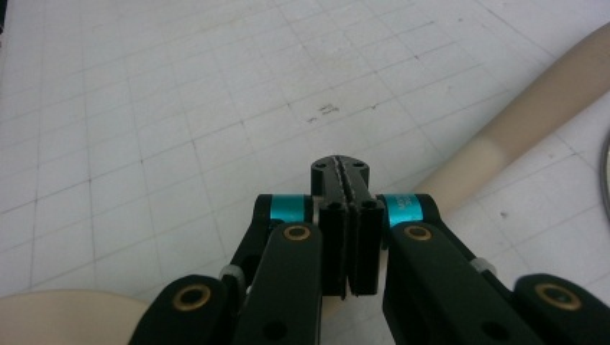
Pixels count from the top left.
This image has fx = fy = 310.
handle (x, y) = (518, 130)
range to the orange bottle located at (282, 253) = not in view
